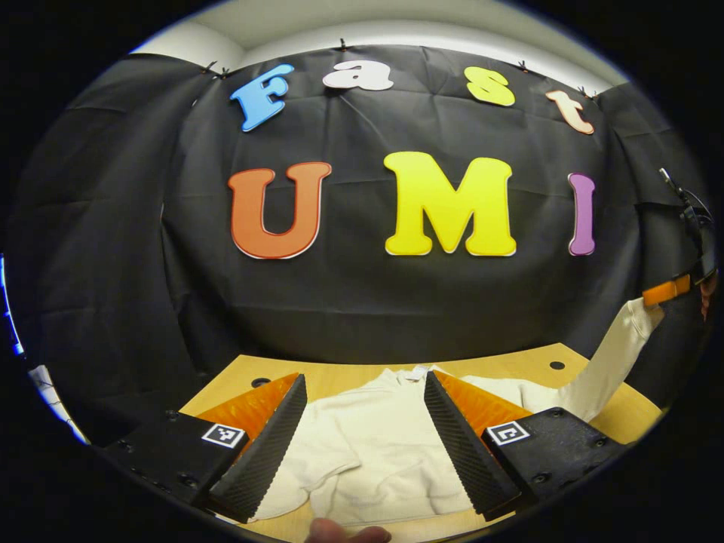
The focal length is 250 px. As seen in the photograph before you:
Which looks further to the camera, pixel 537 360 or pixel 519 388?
pixel 537 360

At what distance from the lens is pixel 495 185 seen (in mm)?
511

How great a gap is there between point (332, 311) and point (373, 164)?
0.441 meters

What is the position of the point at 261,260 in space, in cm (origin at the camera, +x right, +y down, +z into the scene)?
(-27.6, -3.5, 62.2)

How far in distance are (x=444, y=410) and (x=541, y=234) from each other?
627 millimetres

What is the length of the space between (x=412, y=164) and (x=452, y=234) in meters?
0.222

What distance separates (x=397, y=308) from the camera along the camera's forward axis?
583mm

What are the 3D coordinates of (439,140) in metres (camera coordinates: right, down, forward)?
(0.199, -0.391, 0.524)

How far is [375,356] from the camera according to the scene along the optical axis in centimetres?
61.4

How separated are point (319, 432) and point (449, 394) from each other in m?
0.344

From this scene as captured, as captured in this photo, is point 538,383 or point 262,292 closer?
point 538,383

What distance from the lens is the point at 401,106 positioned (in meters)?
0.533

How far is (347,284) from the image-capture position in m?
0.593

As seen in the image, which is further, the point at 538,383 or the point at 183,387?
the point at 183,387

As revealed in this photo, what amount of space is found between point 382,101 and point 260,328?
835mm

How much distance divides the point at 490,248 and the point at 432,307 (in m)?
0.223

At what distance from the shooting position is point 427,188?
53.4 centimetres

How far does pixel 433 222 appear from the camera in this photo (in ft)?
1.773

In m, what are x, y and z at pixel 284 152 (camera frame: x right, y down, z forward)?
(-0.226, -0.392, 0.599)

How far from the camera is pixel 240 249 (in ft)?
2.059

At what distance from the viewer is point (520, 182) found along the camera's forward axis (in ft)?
1.645
